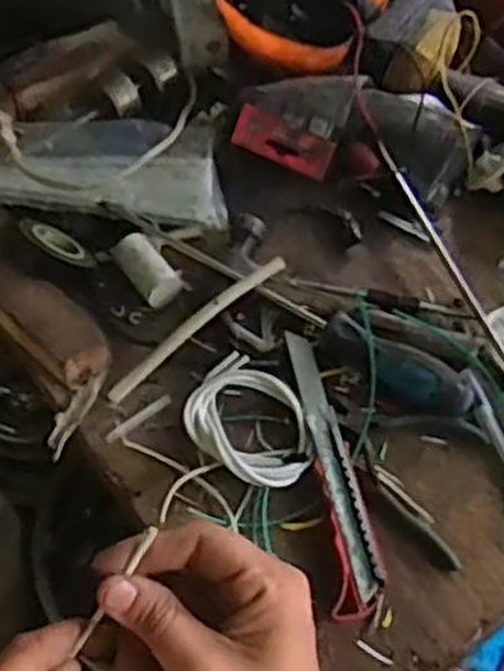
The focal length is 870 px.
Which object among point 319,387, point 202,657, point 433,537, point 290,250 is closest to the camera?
point 202,657

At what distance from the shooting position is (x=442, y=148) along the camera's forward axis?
72.0cm

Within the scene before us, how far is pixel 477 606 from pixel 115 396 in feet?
0.920

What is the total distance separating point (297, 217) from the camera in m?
0.707

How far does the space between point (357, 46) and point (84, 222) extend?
0.837 feet

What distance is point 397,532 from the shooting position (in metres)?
0.555

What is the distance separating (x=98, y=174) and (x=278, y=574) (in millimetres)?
424

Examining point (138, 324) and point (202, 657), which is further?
point (138, 324)

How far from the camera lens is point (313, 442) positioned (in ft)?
1.912

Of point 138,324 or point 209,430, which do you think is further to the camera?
point 138,324

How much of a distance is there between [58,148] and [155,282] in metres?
0.154

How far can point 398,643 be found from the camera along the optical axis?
1.703 ft

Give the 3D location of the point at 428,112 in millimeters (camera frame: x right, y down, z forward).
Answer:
(148, -185, 752)

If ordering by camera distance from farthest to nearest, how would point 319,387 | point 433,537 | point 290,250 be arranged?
point 290,250 > point 319,387 > point 433,537

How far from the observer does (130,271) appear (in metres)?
0.651

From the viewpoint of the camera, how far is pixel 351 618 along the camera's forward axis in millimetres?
515

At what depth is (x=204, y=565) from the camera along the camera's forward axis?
0.339m

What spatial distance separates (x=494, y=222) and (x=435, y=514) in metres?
0.265

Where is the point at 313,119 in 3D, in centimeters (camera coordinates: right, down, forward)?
(4.9, -17.2, 71.9)

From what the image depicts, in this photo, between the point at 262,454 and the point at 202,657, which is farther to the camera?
the point at 262,454

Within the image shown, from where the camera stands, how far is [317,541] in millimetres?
559

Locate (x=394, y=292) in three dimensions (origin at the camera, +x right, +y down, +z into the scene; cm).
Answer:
(11.0, -3.2, 67.8)

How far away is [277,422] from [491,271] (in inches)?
8.60
